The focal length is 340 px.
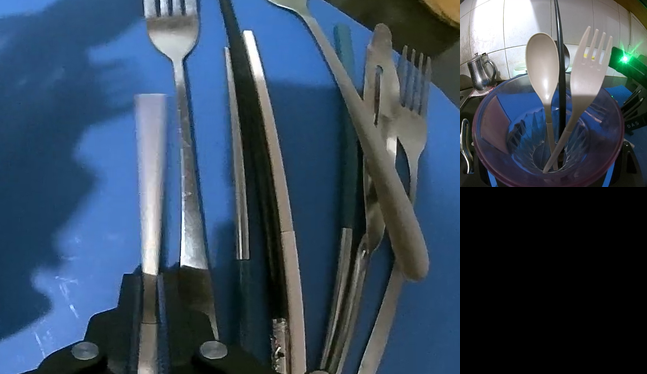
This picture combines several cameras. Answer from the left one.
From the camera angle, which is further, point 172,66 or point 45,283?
point 172,66

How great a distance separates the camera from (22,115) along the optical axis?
123 millimetres

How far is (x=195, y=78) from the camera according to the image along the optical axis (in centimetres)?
13.9

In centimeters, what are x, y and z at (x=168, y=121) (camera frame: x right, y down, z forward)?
(-2.4, -2.6, 13.4)

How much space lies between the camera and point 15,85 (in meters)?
0.124

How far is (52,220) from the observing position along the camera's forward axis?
120mm

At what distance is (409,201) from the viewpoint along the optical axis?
0.466 feet

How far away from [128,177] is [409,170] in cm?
13.1

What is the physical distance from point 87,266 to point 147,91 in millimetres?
75

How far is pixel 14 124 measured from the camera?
12.2 centimetres

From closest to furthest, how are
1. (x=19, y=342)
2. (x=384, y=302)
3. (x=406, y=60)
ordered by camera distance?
(x=19, y=342)
(x=384, y=302)
(x=406, y=60)

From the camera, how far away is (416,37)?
0.173 m

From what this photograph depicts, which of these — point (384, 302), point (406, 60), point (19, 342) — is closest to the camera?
point (19, 342)

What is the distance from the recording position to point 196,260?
12.7 cm

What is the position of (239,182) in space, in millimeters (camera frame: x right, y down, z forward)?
(4, -2, 135)

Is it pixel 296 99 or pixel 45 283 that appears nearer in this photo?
pixel 45 283

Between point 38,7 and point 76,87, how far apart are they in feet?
0.175

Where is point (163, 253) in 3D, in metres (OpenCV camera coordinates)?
(-0.025, 0.026, 0.128)

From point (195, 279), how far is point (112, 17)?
120 mm

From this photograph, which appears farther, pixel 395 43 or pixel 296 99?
pixel 395 43

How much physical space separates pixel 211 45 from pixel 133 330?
0.118 m

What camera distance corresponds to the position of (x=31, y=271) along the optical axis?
11.5 centimetres
